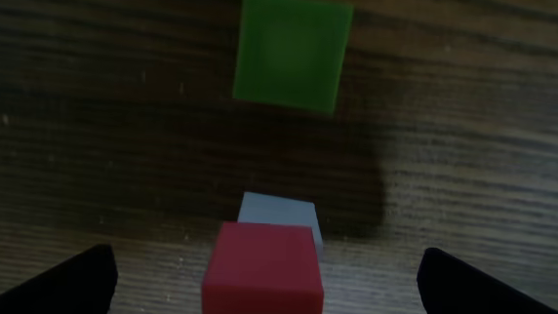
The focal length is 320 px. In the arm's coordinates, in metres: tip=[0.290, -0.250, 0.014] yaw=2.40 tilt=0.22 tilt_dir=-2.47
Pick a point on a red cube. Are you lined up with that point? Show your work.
Red cube: pixel (262, 286)
Going straight down, the gripper lands at: (265, 230)
Error right in the image: about 0.001 m
Error up in the image: about 0.014 m (measured parallel to the ground, though from here the point appears below the landing spot)
Image right, in the arm's axes = (cos(yaw), sin(yaw)) = (cos(2.40), sin(2.40)) = (-0.737, 0.675)
Image up, in the arm's axes = (-sin(yaw), cos(yaw)) = (-0.675, -0.737)
Move = error right * image right + error up * image up = 0.001 * (-0.737, 0.675) + 0.014 * (-0.675, -0.737) = (-0.010, -0.010) m
Target = tip + move = (0.290, -0.250) + (-0.010, -0.010) = (0.280, -0.260) m
Length of the move = sqrt((-0.010)^2 + (-0.010)^2) = 0.014 m
Lined up (within 0.02 m)? 0.014 < 0.02, so yes
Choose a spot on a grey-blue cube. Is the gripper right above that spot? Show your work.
Grey-blue cube: pixel (280, 213)
Going straight down, the gripper lands at: (265, 230)
Error right in the image: about 0.005 m
Error up in the image: about 0.009 m
Image right, in the arm's axes = (cos(yaw), sin(yaw)) = (cos(2.40), sin(2.40)) = (-0.737, 0.675)
Image up, in the arm's axes = (-sin(yaw), cos(yaw)) = (-0.675, -0.737)
Move = error right * image right + error up * image up = 0.005 * (-0.737, 0.675) + 0.009 * (-0.675, -0.737) = (-0.010, -0.003) m
Target = tip + move = (0.290, -0.250) + (-0.010, -0.003) = (0.280, -0.253) m
Length of the move = sqrt((-0.010)^2 + (-0.003)^2) = 0.010 m
Lined up (within 0.02 m)? 0.010 < 0.02, so yes
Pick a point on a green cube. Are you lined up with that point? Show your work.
Green cube: pixel (293, 49)
Going straight down, the gripper lands at: (265, 230)
Error right in the image: about 0.008 m
Error up in the image: about 0.063 m
Image right, in the arm's axes = (cos(yaw), sin(yaw)) = (cos(2.40), sin(2.40)) = (-0.737, 0.675)
Image up, in the arm's axes = (-sin(yaw), cos(yaw)) = (-0.675, -0.737)
Move = error right * image right + error up * image up = 0.008 * (-0.737, 0.675) + 0.063 * (-0.675, -0.737) = (-0.048, -0.041) m
Target = tip + move = (0.290, -0.250) + (-0.048, -0.041) = (0.242, -0.291) m
Length of the move = sqrt((-0.048)^2 + (-0.041)^2) = 0.063 m
Lined up (within 0.02 m)? 0.063 >= 0.02, so no
